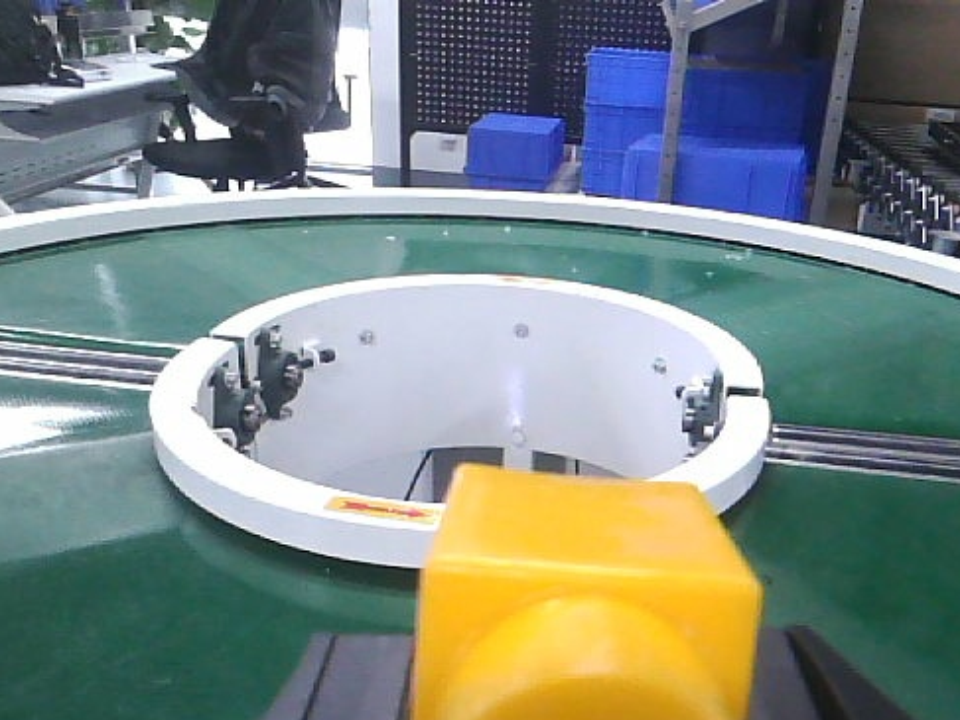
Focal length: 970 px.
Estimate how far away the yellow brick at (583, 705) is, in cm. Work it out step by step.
True span: about 3.3 cm
Edges: (411, 705), (748, 705)
Span in the image = 748 - 411 = 337 px
Depth = focal length * true span / span in the image = 970 * 3.3 / 337 = 9.5 cm
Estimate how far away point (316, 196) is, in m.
1.637
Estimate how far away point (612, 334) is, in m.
1.205
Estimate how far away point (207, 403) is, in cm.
89.5
